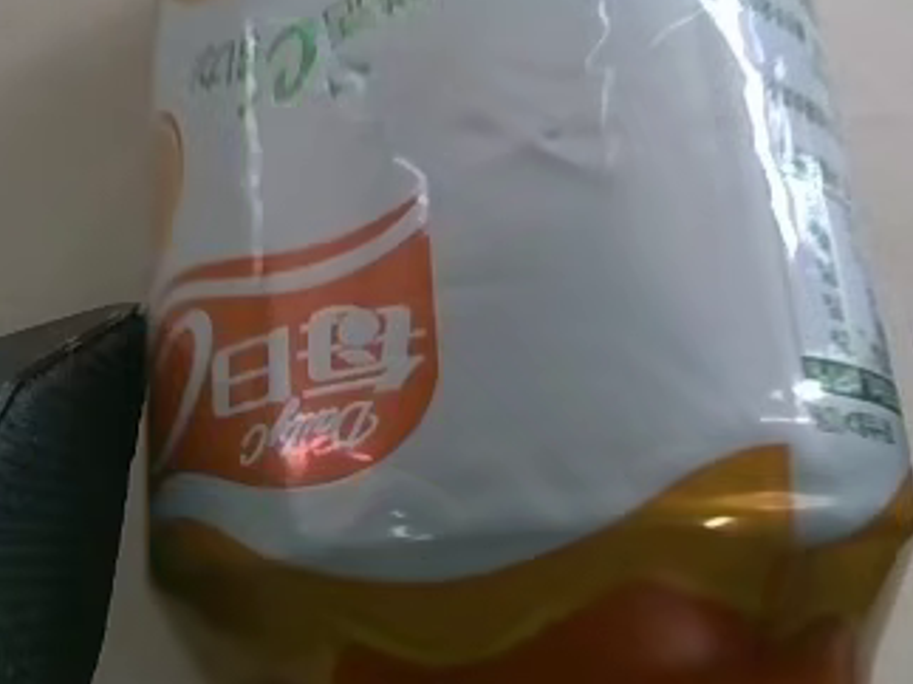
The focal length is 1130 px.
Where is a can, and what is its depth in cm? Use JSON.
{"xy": [535, 487], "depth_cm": 6.9}
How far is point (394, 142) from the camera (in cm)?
7.9
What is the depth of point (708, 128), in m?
0.08
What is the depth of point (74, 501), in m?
0.08
